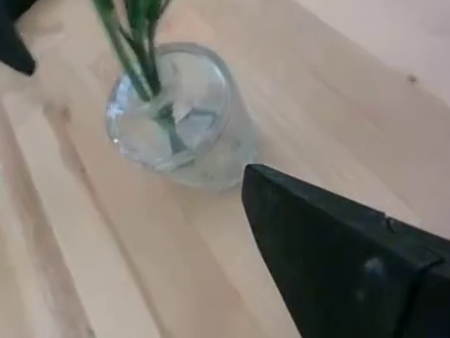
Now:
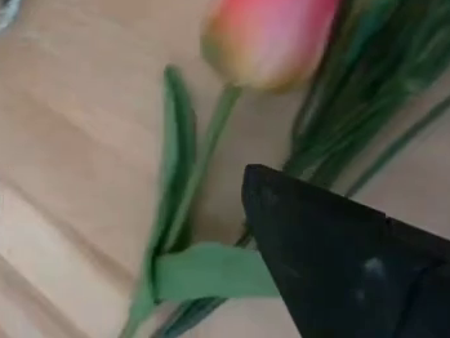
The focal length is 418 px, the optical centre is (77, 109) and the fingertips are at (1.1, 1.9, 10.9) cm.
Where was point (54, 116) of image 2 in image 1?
[220, 274]
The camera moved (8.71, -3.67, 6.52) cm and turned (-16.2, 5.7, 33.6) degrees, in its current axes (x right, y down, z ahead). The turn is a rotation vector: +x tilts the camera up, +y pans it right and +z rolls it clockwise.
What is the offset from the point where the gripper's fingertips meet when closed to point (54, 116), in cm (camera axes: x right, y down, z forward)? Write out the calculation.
In image 1: (220, 274)
Lens distortion: small
With the camera's turn undone = (220, 274) rotated by (16.2, -5.7, -33.6) degrees = (202, 66)
Disparity in x = 202 - 54 = 148 px
Pixels from centre = 202 - 77 = 125 px
Depth = (focal length * move right - pixels from centre * move ahead) / disparity = (418 * 8.71 - 125 * 6.52) / 148 = (3640.78 - 815) / 148 = 2825.78 / 148 = 19.1 cm
Right of the camera = (x - centre x) * depth / focal length = (54 - 77) * 19.1 / 418 = -1.1 cm
Down from the camera = (y - centre y) * depth / focal length = (116 - 109) * 19.1 / 418 = 0.3 cm
Offset = (right, down, depth) - fingertips = (-1.1, 0.3, 19.1) - (1.1, 1.9, 10.9) = (-2.2, -1.6, 8.2) cm
Would the fingertips close on that exact spot? no
